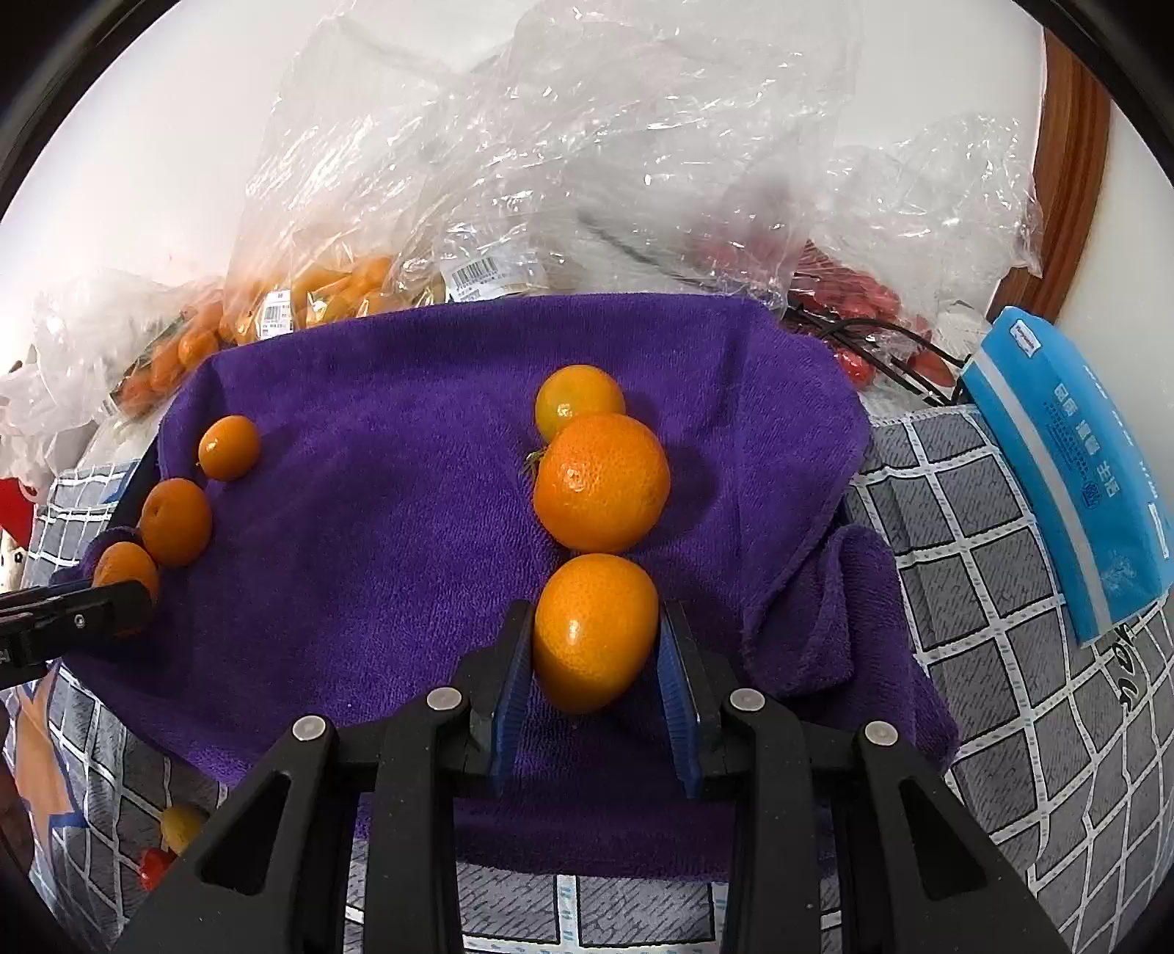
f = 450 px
<question>To push the purple towel at (381,538) off the nearer of the photo's left and right edges, which side of it do I poke, left or right?</question>
<answer>right</answer>
<question>Which way should a virtual pan shift the view, left or right, so that the purple towel at (381,538) drifts toward the centre?</question>
<answer>left</answer>
